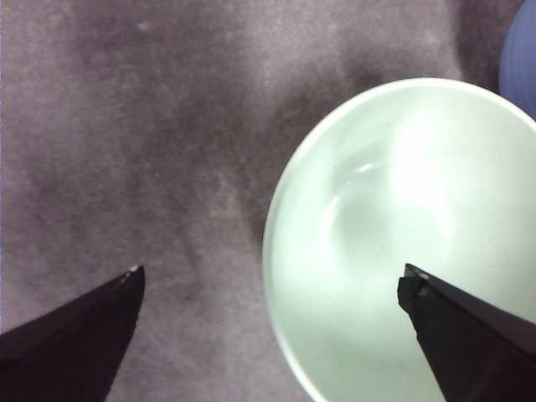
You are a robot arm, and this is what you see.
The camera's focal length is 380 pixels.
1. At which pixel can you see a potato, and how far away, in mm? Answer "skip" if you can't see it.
skip
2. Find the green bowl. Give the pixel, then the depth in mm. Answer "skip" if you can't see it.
<403, 243>, 199 mm
